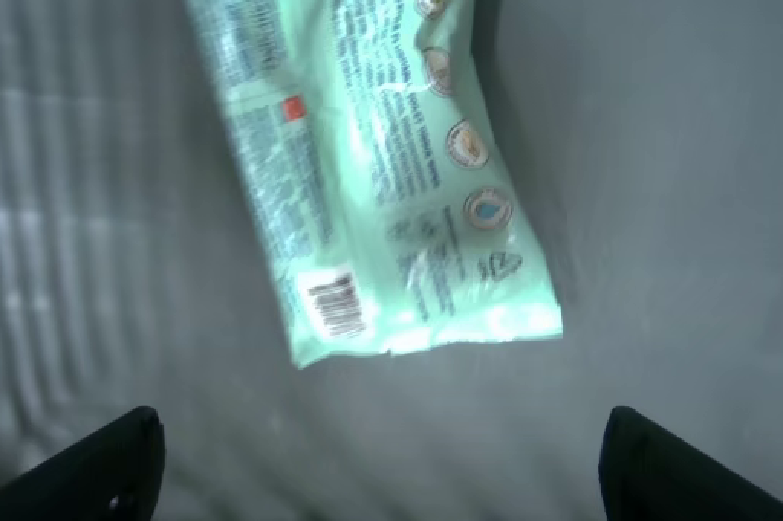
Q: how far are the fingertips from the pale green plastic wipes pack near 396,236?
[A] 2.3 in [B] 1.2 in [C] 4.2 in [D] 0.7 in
A
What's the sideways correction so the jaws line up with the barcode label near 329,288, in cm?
1.2 cm to the left
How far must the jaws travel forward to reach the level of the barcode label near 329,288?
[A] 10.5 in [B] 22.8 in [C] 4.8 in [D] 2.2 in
D
